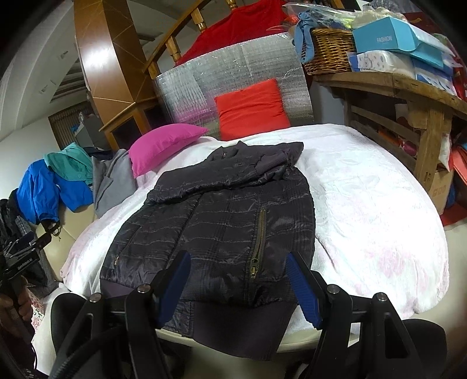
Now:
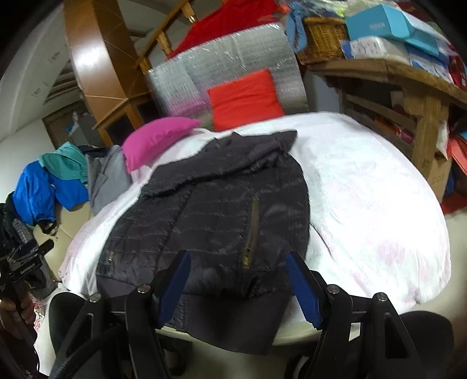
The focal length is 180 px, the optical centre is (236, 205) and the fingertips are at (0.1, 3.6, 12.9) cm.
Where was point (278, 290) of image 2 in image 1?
[283, 300]
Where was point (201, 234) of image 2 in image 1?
[209, 243]
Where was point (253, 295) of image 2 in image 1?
[259, 304]
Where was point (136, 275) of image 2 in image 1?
[142, 281]
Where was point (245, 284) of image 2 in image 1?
[251, 293]
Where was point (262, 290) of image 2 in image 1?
[268, 299]
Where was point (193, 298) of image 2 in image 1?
[199, 305]
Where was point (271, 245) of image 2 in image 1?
[277, 257]
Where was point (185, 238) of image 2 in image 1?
[193, 247]
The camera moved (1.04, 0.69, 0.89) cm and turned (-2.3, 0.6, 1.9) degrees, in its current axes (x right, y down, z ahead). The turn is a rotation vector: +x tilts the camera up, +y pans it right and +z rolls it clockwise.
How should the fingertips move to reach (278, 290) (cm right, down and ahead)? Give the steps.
Match in image 1: (283, 300)
Lens distortion: too large to triangulate
Estimated depth ≈ 18.7 cm
Right of the camera ≈ 4.8 cm
Down from the camera ≈ 9.9 cm
Offset = (right, down, depth) - fingertips = (4.8, 9.9, 18.7) - (0.1, 3.6, 12.9) = (4.7, 6.3, 5.8) cm
If I closed now, would that point be between the fingertips? no
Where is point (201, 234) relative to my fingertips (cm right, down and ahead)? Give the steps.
Match in image 1: (209, 243)
Lens distortion: small
Corrected for the turn = (209, 243) rotated by (2.3, -0.6, -1.9) degrees = (208, 236)
Parallax in x = 208 - 201 = 7 px, too small to triangulate
Estimated depth ≈ 30.4 cm
Right of the camera = (x - centre x) × depth / focal length = (201 - 236) × 30.4 / 180 = -5.9 cm
Down from the camera = (y - centre y) × depth / focal length = (234 - 205) × 30.4 / 180 = 4.9 cm
Offset = (right, down, depth) - fingertips = (-5.9, 4.9, 30.4) - (0.1, 3.6, 12.9) = (-6.0, 1.3, 17.5) cm
If I closed now, would that point be between the fingertips? no
